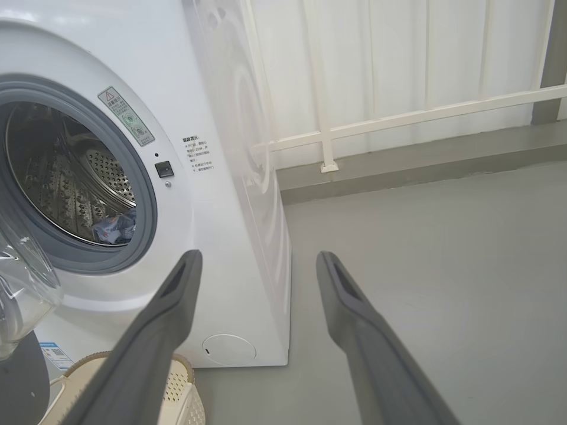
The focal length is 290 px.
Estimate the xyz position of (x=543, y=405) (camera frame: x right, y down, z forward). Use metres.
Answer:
(0.401, 0.299, 0.463)

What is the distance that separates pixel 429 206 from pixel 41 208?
1.113 metres

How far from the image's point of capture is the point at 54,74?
0.322 meters

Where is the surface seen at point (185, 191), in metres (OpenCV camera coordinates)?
(-0.143, -0.030, 0.402)

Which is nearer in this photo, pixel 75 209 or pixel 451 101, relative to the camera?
pixel 75 209

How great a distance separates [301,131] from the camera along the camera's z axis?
46.31 inches

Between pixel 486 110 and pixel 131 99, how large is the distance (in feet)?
4.104

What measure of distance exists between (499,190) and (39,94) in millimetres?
1275

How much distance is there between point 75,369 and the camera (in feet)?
1.657

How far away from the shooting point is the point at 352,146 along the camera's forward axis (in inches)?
50.71

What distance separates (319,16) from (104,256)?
1007 millimetres

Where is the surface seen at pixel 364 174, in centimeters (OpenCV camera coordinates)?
(31.5, -14.9, 117.9)

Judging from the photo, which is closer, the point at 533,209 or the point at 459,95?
the point at 533,209

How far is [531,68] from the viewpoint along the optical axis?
109.3 cm

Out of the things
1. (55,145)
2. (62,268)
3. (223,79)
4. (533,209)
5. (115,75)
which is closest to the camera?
(115,75)

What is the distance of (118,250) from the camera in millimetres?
508

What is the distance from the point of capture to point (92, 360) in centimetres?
51.2

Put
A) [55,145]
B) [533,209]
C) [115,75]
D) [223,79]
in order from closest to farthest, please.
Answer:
[115,75] < [223,79] < [55,145] < [533,209]

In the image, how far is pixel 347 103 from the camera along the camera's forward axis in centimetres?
113.8

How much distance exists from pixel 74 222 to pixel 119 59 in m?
0.436

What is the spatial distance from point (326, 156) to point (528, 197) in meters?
0.662

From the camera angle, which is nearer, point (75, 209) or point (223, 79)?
point (223, 79)

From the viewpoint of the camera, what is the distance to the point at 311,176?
121.4cm
